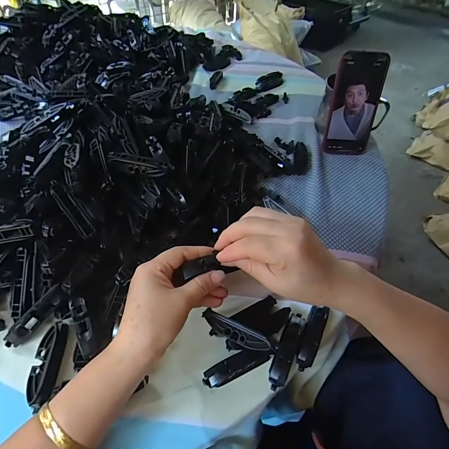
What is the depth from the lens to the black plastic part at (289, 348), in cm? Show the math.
Edge pixels: (300, 313), (273, 390)
Real size across the line of sight ≈ 8.5 cm
Size in pixels = √((300 - 273)² + (390 - 313)²) = 82 px
Focal length ≈ 310 px
Depth = focal length · real size / size in pixels = 310 · 8.5 / 82 = 32.1 cm
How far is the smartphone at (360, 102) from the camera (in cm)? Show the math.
Edge pixels: (369, 51), (349, 154)
Real size across the line of sight ≈ 17.5 cm
Size in pixels = √((369 - 349)² + (154 - 51)²) = 105 px
Depth = focal length · real size / size in pixels = 310 · 17.5 / 105 = 51.7 cm
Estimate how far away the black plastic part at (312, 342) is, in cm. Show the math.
Edge pixels: (321, 306), (301, 371)
Real size across the line of sight ≈ 7.2 cm
Size in pixels = √((321 - 301)² + (371 - 306)²) = 68 px
Depth = focal length · real size / size in pixels = 310 · 7.2 / 68 = 32.8 cm
